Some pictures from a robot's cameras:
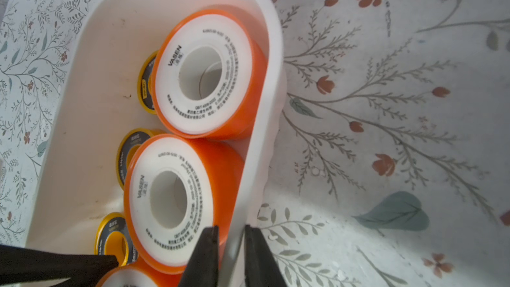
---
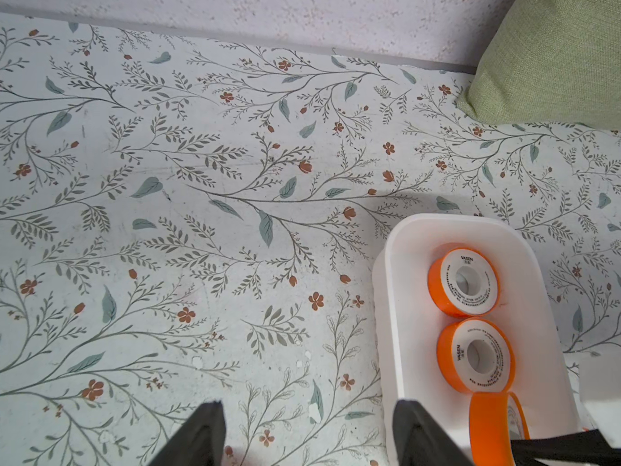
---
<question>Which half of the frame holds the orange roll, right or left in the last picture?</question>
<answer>Right</answer>
